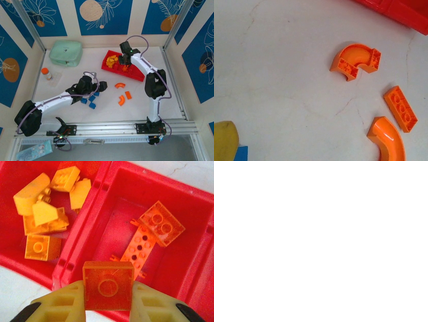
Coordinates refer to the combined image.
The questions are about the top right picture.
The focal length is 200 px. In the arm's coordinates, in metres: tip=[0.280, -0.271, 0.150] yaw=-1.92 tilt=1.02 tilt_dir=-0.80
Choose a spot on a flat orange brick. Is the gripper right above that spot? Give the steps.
Flat orange brick: pixel (400, 108)
Spot straight below the gripper: (258, 139)
Gap right in the image: about 0.197 m
Gap up in the image: about 0.045 m
Image right, in the arm's axes = (cos(yaw), sin(yaw)) = (cos(-1.92), sin(-1.92)) = (-0.342, -0.940)
Image up, in the arm's axes = (-sin(yaw), cos(yaw)) = (0.940, -0.342)
Move = gap right * image right + gap up * image up = 0.197 * (-0.342, -0.940) + 0.045 * (0.940, -0.342) = (-0.025, -0.201) m
New position = tip + move = (0.280, -0.271) + (-0.025, -0.201) = (0.255, -0.472) m
Length of the move = sqrt((-0.025)^2 + (-0.201)^2) = 0.203 m
Lined up (within 0.02 m)? 0.203 >= 0.02, so no
